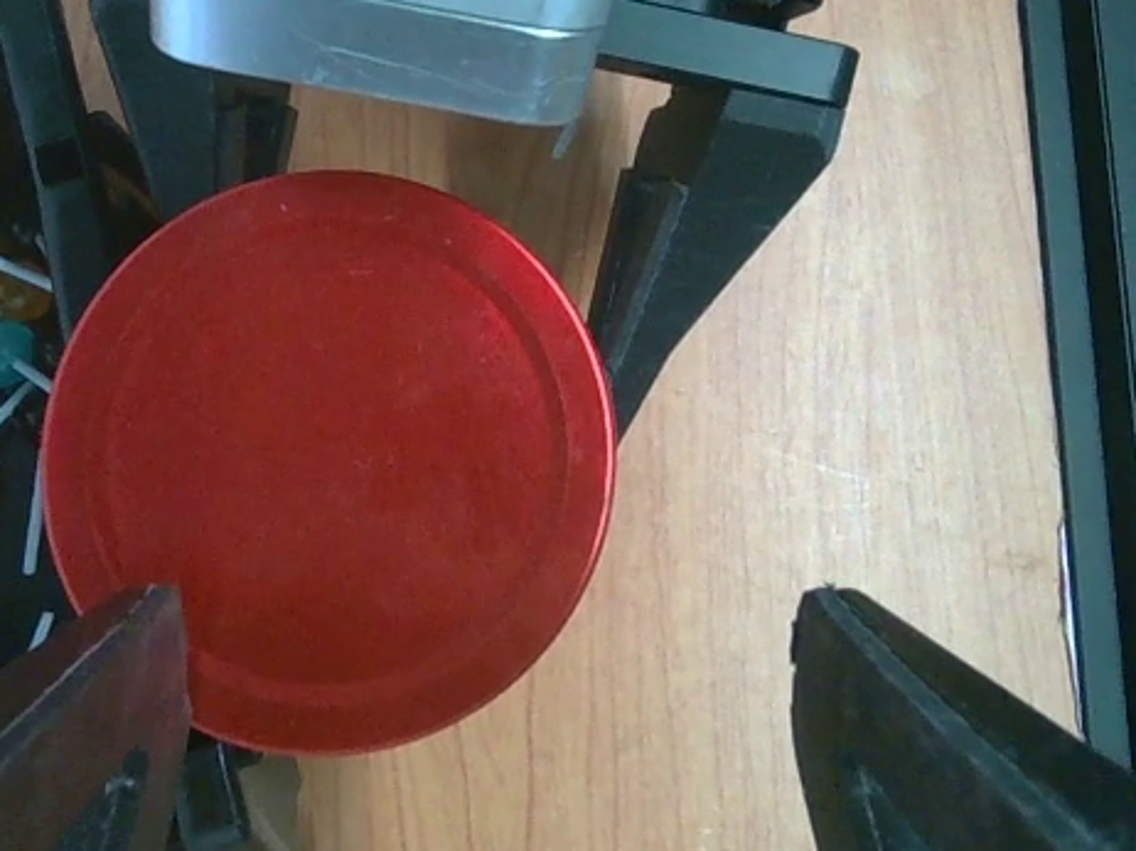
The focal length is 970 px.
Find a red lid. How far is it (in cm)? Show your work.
Pixel: (330, 409)
Edge pixels: (130, 257), (534, 661)
Size in pixels = √((534 − 130)² + (661 − 257)²) = 571 px
Physical size ≈ 6.4 cm
Distance from the camera = focal length × physical size ÷ size in pixels = 970 × 6.4 ÷ 571 = 10.9 cm
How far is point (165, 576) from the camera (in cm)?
10.4
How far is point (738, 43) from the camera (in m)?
0.138
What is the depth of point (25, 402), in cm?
21.9
